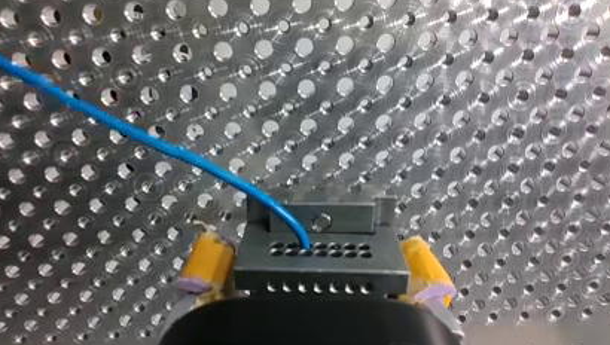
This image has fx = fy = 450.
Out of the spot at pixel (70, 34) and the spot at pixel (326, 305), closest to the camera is the spot at pixel (326, 305).
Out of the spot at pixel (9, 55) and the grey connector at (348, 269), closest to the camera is the grey connector at (348, 269).
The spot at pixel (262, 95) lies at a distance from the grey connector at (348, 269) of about 0.14 m.
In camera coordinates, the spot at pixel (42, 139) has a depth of 0.24 m.
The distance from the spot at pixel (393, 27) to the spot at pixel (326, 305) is 0.17 m.
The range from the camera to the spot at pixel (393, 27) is 0.22 m.
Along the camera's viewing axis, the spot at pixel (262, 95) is 0.23 m out.
